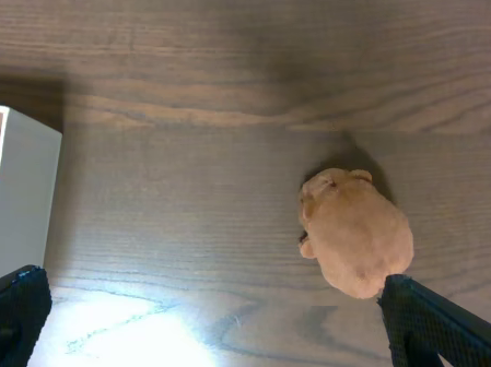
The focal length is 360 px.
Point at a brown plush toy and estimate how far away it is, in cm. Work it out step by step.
Pixel: (358, 240)
Opposite edges: (316, 258), (387, 200)
Apparent size = √((387 - 316)² + (258 - 200)²) = 92 px
Actual size ≈ 7.8 cm
Distance = focal length × actual size / apparent size = 360 × 7.8 / 92 = 30.5 cm
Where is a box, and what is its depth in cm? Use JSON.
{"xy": [16, 143], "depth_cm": 28.8}
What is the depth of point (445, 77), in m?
0.38
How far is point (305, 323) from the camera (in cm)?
35.2
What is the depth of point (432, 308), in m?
0.07
